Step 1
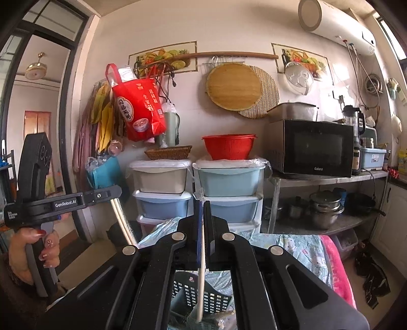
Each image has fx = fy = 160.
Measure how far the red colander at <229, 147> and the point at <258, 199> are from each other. The 3D distance between the red colander at <229, 147> and the point at <258, 199> comes to 0.288 m.
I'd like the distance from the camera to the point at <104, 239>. The photo places the point at <104, 239> at a depth of 1.318 m.
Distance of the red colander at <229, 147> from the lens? Relative to the camera, the red colander at <229, 147> sits at a depth of 0.723 m.
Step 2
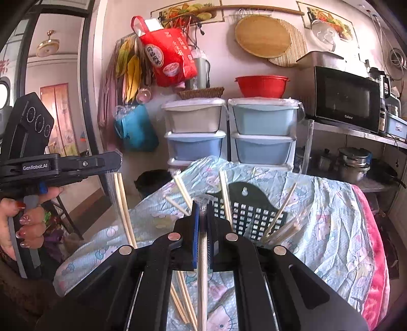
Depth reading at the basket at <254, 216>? The camera sees the basket at <254, 216> at a depth of 0.274 m.
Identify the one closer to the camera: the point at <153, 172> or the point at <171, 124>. Between the point at <153, 172> and the point at <171, 124>, the one closer to the camera is the point at <171, 124>.
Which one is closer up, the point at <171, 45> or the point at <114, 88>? Between the point at <171, 45> and the point at <114, 88>, the one that comes first in depth is the point at <171, 45>.
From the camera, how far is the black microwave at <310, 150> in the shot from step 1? The depth of the black microwave at <310, 150> in the shot from step 1 is 0.595 m.
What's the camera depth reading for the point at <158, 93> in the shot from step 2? The photo places the point at <158, 93> in the shot from step 2 at a depth of 1.040 m.
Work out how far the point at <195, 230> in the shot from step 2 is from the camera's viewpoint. Judging by eye, the point at <195, 230> in the shot from step 2 is 0.084 m from the camera.
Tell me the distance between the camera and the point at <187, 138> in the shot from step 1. The estimated depth of the point at <187, 138> in the shot from step 1 from the camera is 1.056 m.
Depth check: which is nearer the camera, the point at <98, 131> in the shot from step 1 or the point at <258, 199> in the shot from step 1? Of the point at <98, 131> in the shot from step 1 and the point at <258, 199> in the shot from step 1, the lower depth value goes to the point at <258, 199> in the shot from step 1.
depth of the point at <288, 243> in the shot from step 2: The camera's distance to the point at <288, 243> in the shot from step 2 comes out to 0.292 m.
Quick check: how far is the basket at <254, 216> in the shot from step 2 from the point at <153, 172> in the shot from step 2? The direct distance between the basket at <254, 216> in the shot from step 2 and the point at <153, 172> in the shot from step 2 works out to 1.128 m.
